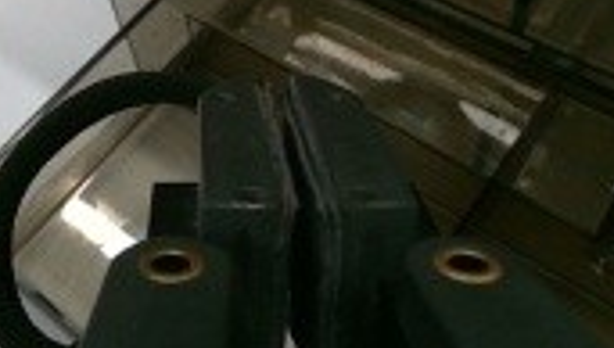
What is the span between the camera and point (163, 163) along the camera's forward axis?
0.173 meters

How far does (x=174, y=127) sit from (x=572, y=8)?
0.107m

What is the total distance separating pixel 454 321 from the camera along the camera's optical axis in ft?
0.216

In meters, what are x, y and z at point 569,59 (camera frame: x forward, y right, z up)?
(0.095, 0.030, 0.014)

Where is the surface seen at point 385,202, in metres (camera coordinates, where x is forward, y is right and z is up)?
(0.078, 0.007, -0.003)

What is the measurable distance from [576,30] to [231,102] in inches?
1.62

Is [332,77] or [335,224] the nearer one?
[335,224]

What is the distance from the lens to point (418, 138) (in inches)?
5.17

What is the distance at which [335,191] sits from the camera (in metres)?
0.079

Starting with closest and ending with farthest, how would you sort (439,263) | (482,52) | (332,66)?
(439,263)
(482,52)
(332,66)

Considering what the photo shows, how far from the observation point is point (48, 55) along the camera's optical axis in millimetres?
193

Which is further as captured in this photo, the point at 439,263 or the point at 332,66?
the point at 332,66

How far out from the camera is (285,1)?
0.123 m

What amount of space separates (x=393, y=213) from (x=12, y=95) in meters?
0.138

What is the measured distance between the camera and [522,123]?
111 millimetres

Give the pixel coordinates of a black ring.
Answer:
(23,174)

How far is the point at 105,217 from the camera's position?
0.167 metres

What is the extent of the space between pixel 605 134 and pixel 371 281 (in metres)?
0.041
